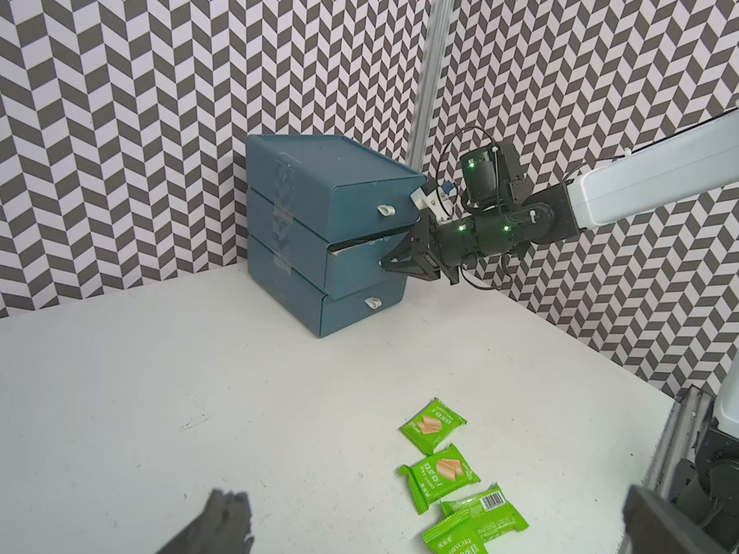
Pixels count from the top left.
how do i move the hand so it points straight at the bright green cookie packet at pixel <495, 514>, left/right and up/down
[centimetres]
8.4 to the right, 31.0 down
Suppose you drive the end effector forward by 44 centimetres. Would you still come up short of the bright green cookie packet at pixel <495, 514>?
no
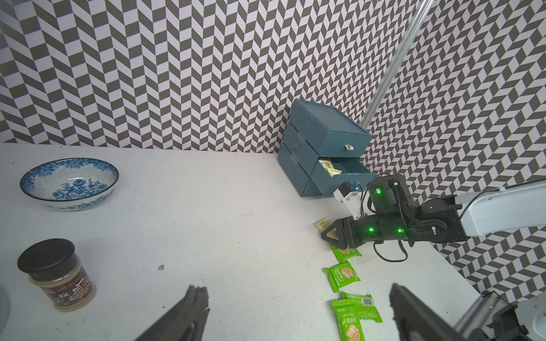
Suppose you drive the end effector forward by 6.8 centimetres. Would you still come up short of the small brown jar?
yes
